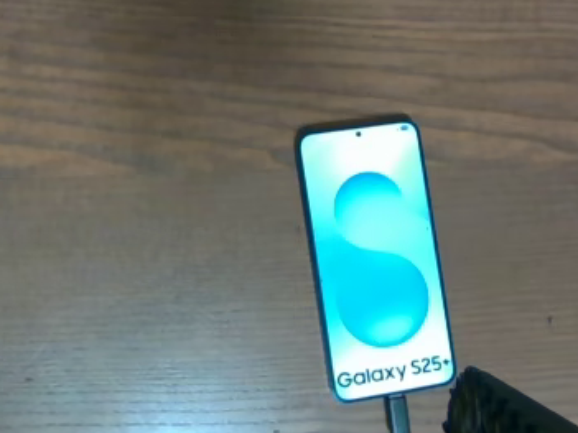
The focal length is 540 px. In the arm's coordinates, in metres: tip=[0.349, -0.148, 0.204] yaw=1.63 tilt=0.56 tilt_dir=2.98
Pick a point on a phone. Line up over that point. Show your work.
Phone: pixel (358, 157)
Spot straight below the gripper: (166, 299)
Error right in the picture ~ 0.109 m
Error up in the picture ~ 0.083 m
Picture right, in the arm's axes = (cos(yaw), sin(yaw)) = (cos(1.63), sin(1.63)) = (-0.059, 0.998)
Picture up, in the arm's axes = (-sin(yaw), cos(yaw)) = (-0.998, -0.059)
Move = error right * picture right + error up * picture up = 0.109 * (-0.059, 0.998) + 0.083 * (-0.998, -0.059) = (-0.089, 0.104) m
Goal = tip + move = (0.349, -0.148) + (-0.089, 0.104) = (0.260, -0.044) m
Length of the move = sqrt((-0.089)**2 + 0.104**2) = 0.137 m
Lined up to begin with (within 0.02 m)? 0.137 >= 0.02, so no
